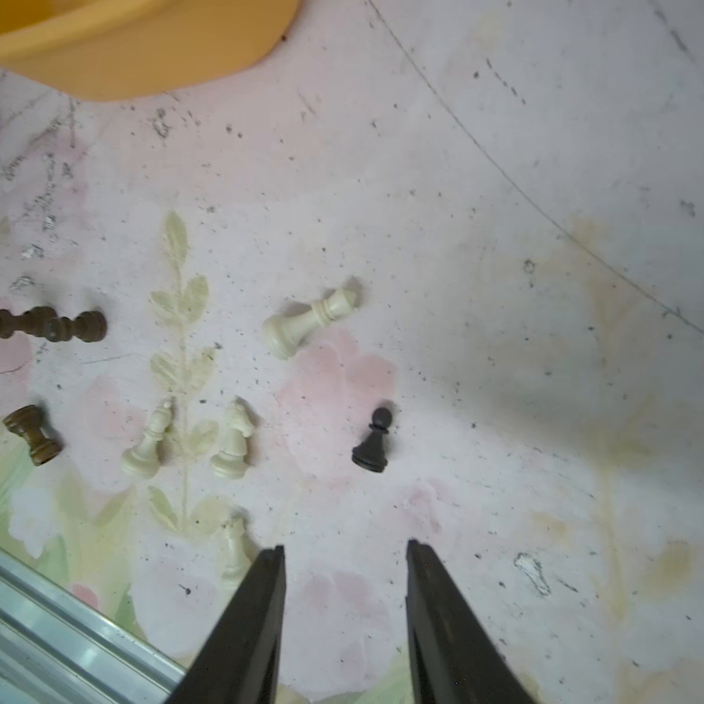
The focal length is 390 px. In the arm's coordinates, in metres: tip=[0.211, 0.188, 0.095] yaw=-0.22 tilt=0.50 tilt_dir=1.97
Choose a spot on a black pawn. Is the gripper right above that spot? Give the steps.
Black pawn: pixel (372, 442)
Going straight down, the gripper lands at: (397, 457)
Error right in the image ~ -0.010 m
Error up in the image ~ 0.006 m
Image right, in the arm's axes = (cos(yaw), sin(yaw)) = (cos(-0.22), sin(-0.22)) = (0.976, -0.218)
Image up, in the arm's axes = (-sin(yaw), cos(yaw)) = (0.218, 0.976)
Move = error right * image right + error up * image up = -0.010 * (0.976, -0.218) + 0.006 * (0.218, 0.976) = (-0.008, 0.008) m
Target = tip + move = (0.211, 0.188) + (-0.008, 0.008) = (0.203, 0.196) m
Length of the move = sqrt((-0.008)**2 + 0.008**2) = 0.011 m
Lined up (within 0.02 m)? 0.011 < 0.02, so yes
